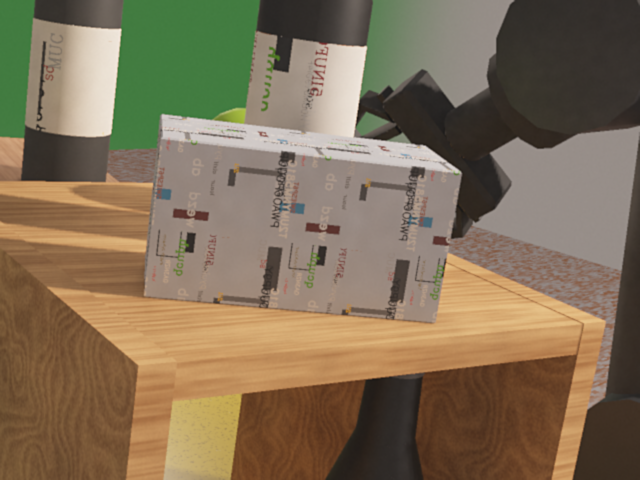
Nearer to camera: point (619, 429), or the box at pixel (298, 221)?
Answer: The box at pixel (298, 221)
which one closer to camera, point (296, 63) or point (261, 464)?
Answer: Point (296, 63)
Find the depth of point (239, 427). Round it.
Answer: 82 centimetres
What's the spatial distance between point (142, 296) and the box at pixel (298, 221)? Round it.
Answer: 8 centimetres
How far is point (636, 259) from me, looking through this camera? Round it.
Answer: 78 centimetres
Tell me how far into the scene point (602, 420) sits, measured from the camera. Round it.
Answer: 78 centimetres
